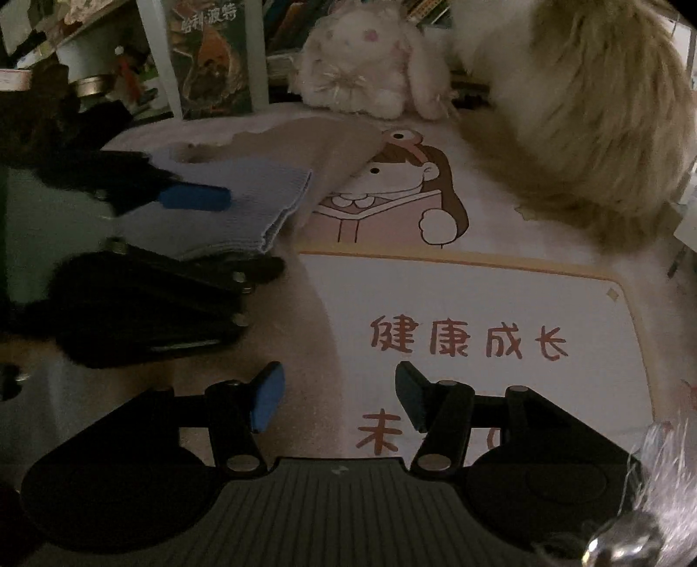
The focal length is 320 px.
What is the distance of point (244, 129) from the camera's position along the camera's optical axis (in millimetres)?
405

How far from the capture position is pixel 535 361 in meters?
0.173

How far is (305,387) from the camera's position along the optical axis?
0.176 meters

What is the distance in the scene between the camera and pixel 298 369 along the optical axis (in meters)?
0.182

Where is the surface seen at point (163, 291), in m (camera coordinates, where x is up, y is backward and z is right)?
(0.000, -0.113, -0.067)

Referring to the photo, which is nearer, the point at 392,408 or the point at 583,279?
the point at 392,408

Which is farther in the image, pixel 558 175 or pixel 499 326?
pixel 558 175

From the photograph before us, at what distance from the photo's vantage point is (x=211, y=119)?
453 mm

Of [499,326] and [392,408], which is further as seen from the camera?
[499,326]

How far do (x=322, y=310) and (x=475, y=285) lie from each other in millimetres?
107

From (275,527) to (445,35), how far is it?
563 millimetres

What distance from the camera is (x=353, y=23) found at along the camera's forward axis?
0.300 metres

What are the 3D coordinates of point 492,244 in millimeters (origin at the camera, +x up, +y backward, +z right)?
(38, -235, 122)

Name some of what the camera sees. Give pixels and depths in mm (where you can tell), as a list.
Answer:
- folded pale-blue cloth (235, 210)
- white plush rabbit (370, 66): 330 mm

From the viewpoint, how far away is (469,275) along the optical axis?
0.219m

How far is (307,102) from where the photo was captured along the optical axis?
16.11 inches

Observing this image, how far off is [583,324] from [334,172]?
0.809 feet

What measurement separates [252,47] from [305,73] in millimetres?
98
